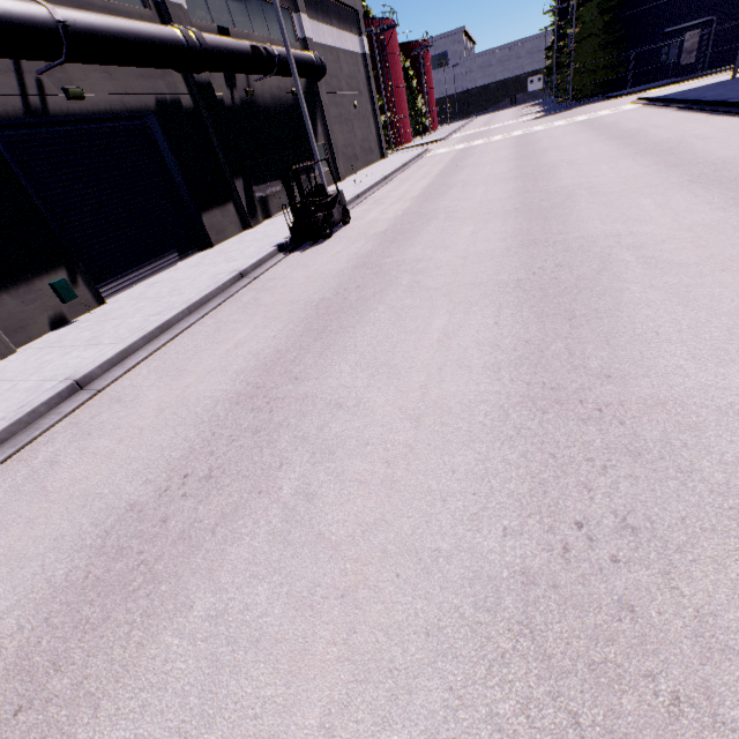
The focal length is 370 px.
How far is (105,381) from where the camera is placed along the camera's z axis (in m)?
6.47

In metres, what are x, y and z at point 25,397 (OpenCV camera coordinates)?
(-5.74, 0.47, 6.17)

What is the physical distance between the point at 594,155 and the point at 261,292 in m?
13.5

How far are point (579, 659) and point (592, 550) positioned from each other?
68cm

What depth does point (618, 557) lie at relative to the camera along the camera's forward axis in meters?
2.40

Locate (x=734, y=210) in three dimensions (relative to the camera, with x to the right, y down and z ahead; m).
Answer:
(6.51, -2.83, 6.58)

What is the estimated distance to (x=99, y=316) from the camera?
9508mm

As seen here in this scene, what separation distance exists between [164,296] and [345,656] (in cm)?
988

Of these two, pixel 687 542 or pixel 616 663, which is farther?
pixel 687 542

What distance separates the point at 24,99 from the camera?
894 cm

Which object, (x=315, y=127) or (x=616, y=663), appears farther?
(x=315, y=127)

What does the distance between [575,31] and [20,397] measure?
51.0 m

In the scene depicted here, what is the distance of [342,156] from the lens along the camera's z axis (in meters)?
25.4

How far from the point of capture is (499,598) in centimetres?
235

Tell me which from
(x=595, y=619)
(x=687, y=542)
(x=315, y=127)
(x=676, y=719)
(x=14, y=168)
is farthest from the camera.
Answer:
(x=315, y=127)

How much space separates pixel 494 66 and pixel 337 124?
78.4 meters

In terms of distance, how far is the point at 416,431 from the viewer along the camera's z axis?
3785 mm

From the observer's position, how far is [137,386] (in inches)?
243

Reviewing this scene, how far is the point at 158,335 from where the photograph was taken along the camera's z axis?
7.79m

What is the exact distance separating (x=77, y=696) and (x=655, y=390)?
5.14 m

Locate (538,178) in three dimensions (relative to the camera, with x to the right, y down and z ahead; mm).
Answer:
(5780, -6529, 12625)

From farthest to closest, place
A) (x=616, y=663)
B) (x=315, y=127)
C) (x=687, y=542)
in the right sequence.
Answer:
(x=315, y=127), (x=687, y=542), (x=616, y=663)

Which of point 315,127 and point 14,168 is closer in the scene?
point 14,168
